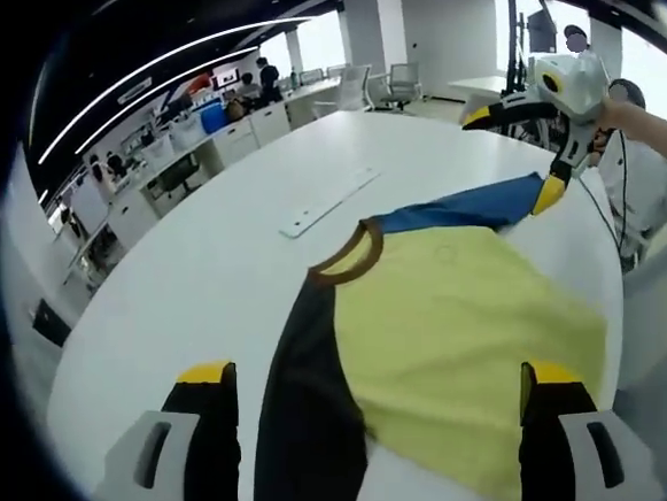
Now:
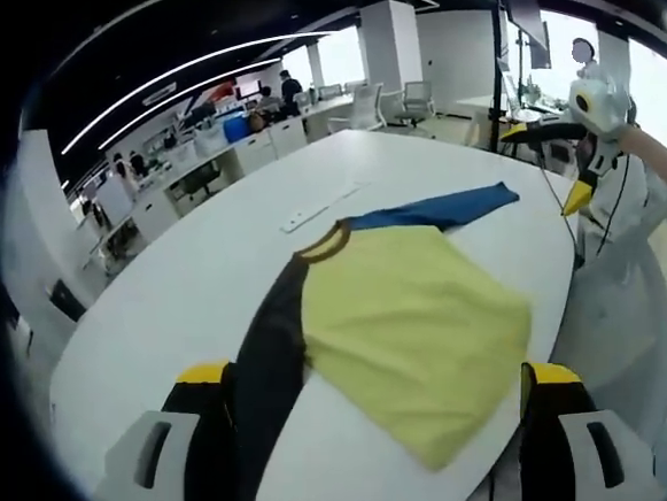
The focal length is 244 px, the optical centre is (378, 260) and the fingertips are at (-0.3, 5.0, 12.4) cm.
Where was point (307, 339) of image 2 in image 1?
[360, 402]
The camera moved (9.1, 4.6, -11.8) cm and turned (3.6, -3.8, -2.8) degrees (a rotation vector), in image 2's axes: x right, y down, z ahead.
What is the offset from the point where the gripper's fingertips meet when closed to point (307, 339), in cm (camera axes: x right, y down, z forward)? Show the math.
Match in image 1: (360, 402)
Lens distortion: too large to triangulate
Depth by eye ≈ 32.9 cm
Right of the camera ≈ -10.3 cm
Down from the camera ≈ 11.4 cm
Offset = (right, down, depth) - fingertips = (-10.3, 11.4, 32.9) - (-0.3, 5.0, 12.4) = (-10.0, 6.4, 20.5) cm
Between the fingers? no
